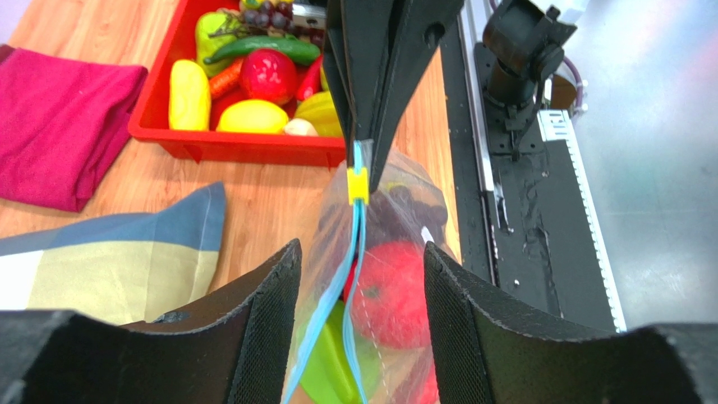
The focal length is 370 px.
Depth-wise, the teal zipper near (358,227) or point (93,248): which comes first? Answer: the teal zipper near (358,227)
Depth-wise, point (424,22) or point (184,120): which comes first? Answer: point (424,22)
Depth-wise, point (580,300) or point (687,77): which comes first? Answer: point (580,300)
Depth-wise, point (453,365) or point (518,333): which comes first? Answer: point (518,333)
